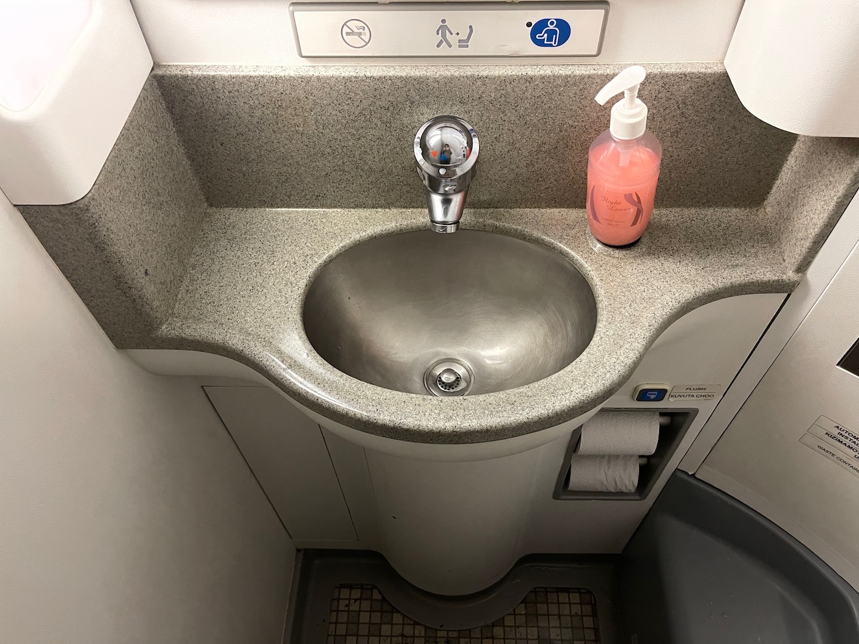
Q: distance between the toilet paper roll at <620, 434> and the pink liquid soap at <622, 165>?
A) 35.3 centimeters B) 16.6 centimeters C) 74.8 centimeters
A

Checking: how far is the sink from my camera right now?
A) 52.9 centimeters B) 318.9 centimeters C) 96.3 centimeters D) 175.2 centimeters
C

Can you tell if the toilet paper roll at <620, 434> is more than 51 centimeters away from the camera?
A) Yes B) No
A

